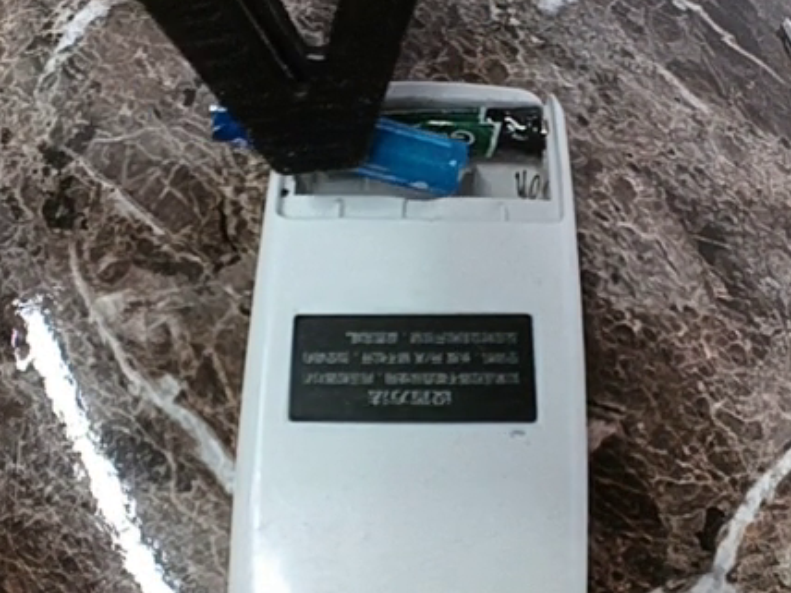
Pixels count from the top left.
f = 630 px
Q: Measure longest side of the black label.
(1) 7.3 cm (2) 3.6 cm
A: 2
Q: What's the actual width across the black label in cm?
A: 1.6 cm.
Q: How far back from the lens is the black label?
(1) 9.5 cm (2) 5.6 cm
A: 1
Q: Camera-to-blue battery range?
(1) 10.2 cm (2) 18.7 cm
A: 1
